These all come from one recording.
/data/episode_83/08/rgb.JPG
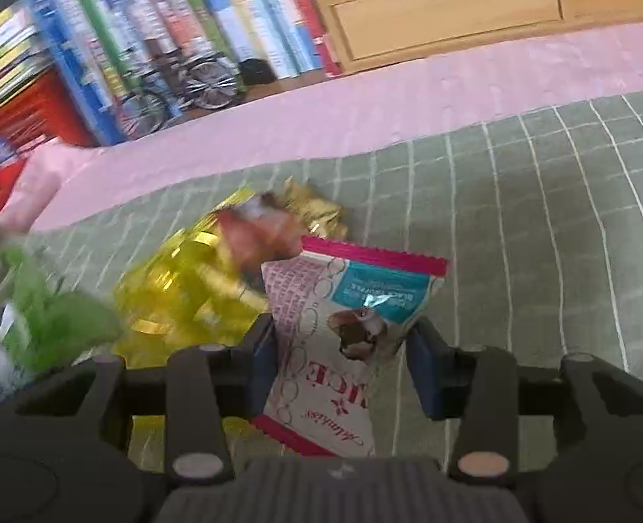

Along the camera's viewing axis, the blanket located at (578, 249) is 24.6 centimeters out.
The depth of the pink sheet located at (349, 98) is 45.6 centimeters.
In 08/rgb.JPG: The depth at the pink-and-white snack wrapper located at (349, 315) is 13.1 centimeters.
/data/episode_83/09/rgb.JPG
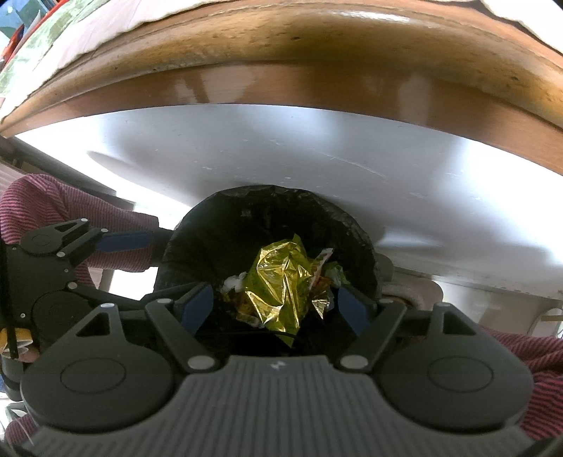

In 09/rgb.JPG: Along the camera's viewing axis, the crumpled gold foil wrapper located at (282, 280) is 34.9 centimeters out.
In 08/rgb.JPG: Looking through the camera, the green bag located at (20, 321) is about 15.7 centimeters away.
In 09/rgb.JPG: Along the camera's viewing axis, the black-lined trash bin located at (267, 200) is 33.3 centimeters out.
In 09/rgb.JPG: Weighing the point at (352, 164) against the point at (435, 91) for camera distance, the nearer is the point at (435, 91).
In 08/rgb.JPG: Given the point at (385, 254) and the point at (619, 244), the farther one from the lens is the point at (619, 244).
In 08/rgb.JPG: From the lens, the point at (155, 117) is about 57.9 centimeters away.
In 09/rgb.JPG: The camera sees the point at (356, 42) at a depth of 6.0 centimeters.
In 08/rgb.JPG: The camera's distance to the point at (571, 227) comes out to 25.6 centimeters.
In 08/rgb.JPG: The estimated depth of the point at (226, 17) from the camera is 51.8 centimeters.
